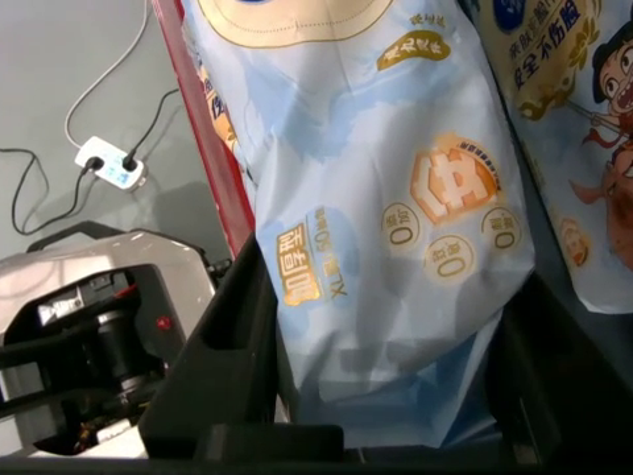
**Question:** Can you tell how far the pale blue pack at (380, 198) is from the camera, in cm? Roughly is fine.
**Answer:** 8 cm.

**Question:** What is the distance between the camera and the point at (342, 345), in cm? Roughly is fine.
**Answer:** I'd say 8 cm.

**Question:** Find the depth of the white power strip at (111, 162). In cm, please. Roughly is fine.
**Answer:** Somewhere near 117 cm.

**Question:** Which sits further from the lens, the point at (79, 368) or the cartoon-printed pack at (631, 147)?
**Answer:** the point at (79, 368)

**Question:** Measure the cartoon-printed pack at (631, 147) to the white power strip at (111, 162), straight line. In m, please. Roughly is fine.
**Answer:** Somewhere around 1.24 m.

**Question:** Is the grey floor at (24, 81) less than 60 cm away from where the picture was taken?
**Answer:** no

